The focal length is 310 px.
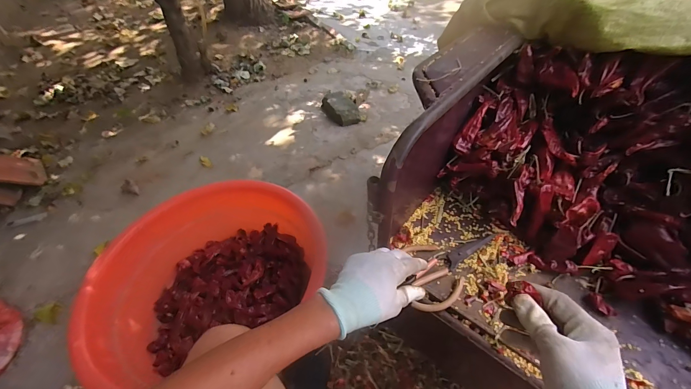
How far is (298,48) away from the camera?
6.352ft

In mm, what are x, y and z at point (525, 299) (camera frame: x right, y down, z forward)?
(179, 105, 306)

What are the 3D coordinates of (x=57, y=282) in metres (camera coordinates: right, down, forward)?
(-0.961, 0.293, 1.024)

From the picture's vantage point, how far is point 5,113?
1.56 meters

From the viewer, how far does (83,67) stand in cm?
186.5

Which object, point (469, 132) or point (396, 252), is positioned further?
point (469, 132)

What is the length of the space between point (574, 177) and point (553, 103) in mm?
133

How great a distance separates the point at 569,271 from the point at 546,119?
0.812 feet

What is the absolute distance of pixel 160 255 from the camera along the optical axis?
883 millimetres

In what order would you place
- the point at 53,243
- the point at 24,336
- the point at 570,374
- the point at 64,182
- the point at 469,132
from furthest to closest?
the point at 64,182
the point at 53,243
the point at 24,336
the point at 469,132
the point at 570,374

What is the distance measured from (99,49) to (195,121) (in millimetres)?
1220

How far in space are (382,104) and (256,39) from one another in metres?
1.10

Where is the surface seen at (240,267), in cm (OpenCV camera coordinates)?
(-28.8, 19.9, 84.3)

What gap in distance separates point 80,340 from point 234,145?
87.4cm

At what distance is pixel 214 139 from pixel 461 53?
118.9 cm

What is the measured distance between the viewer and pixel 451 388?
2.103ft

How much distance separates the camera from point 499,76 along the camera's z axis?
0.55m

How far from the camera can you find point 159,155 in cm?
135.5

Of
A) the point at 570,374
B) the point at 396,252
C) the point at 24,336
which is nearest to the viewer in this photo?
the point at 570,374

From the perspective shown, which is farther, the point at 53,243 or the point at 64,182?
the point at 64,182

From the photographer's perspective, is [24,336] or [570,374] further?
[24,336]

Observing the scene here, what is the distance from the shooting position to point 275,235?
925 mm

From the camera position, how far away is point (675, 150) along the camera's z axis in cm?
42.6
